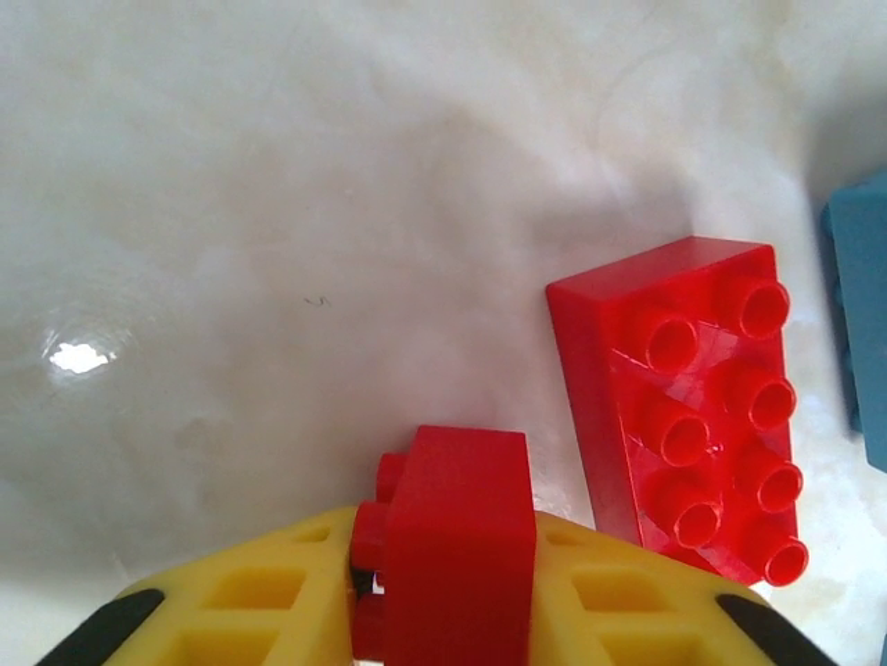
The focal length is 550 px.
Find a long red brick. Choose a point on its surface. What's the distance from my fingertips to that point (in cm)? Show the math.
Where the fingertips would meet: at (438, 536), depth ≈ 9.4 cm
Long red brick: at (686, 408), depth ≈ 8.5 cm
Ahead = object depth − fingertip depth = 8.5 − 9.4 = -0.9 cm
Right of the fingertips ≈ 3.9 cm
Down from the fingertips ≈ -2.3 cm
Total distance = √(ahead² + right² + down²) = √((-0.9)² + 3.9² + (-2.3)²) = 4.6 cm
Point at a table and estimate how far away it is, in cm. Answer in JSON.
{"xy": [279, 208], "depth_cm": 8.4}
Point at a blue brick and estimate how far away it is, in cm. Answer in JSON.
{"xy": [862, 319], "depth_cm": 10.6}
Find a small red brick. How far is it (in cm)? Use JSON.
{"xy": [460, 521], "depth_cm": 6.8}
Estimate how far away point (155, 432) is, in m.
0.088
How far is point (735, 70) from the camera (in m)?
0.096
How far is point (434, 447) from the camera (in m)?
0.089
